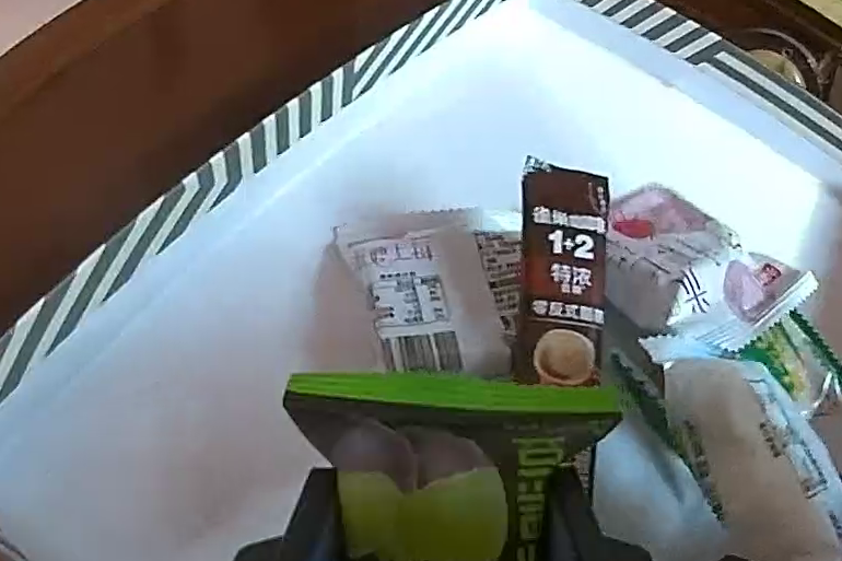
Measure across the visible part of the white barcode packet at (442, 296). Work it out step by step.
True size ~ 3.4 cm
Opposite edges: (371, 313), (490, 285)
Size in pixels = sqrt((490 - 371)**2 + (313 - 285)**2) = 122 px
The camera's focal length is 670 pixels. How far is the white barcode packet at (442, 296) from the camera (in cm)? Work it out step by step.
Distance = focal length * true size / size in pixels = 670 * 3.4 / 122 = 18.7 cm
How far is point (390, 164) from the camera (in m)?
0.236
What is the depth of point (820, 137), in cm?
27.1
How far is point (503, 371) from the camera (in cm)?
17.4
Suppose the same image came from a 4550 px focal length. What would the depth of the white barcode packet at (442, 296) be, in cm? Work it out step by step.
Distance = focal length * true size / size in pixels = 4550 * 3.4 / 122 = 126.8 cm
